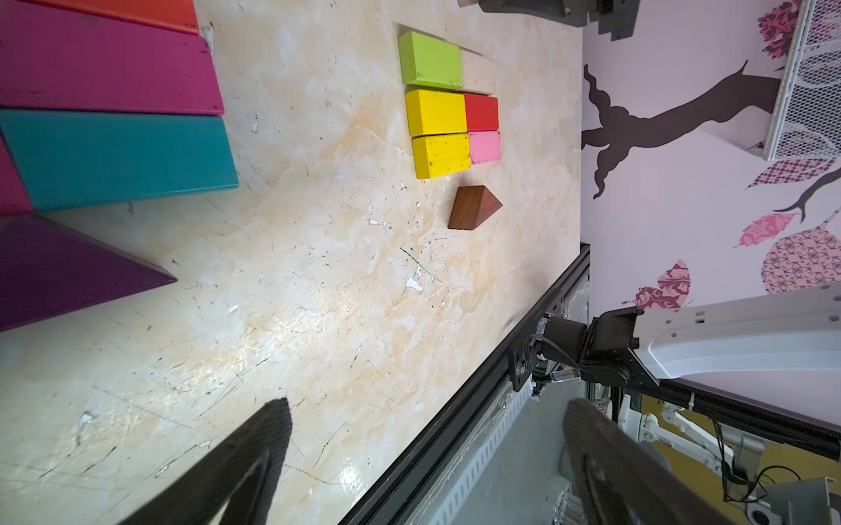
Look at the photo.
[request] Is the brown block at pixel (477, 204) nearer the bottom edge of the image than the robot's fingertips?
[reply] No.
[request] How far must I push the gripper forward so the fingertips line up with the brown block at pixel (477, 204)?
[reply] About 19.3 cm.
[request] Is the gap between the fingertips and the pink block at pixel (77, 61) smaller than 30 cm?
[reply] Yes.
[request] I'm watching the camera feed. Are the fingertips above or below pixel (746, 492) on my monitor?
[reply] Above.
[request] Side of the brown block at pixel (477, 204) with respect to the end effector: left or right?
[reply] Right.
